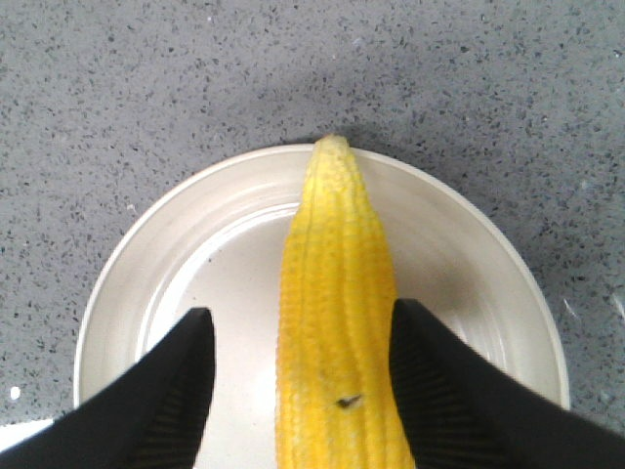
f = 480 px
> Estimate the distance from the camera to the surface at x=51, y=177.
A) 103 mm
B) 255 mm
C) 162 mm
B)
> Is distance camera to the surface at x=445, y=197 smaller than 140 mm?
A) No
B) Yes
A)
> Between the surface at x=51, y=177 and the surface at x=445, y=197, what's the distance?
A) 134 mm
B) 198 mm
B)
